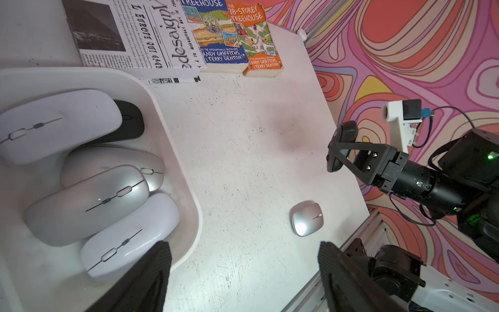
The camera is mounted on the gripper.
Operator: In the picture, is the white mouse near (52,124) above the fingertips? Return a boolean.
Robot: True.
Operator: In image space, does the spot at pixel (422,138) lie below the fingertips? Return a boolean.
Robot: False.
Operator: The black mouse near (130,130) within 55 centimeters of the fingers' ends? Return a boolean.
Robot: True
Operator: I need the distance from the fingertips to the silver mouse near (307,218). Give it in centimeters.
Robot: 35.0 centimeters.
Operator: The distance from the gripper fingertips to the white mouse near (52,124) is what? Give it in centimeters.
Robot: 25.2 centimeters.
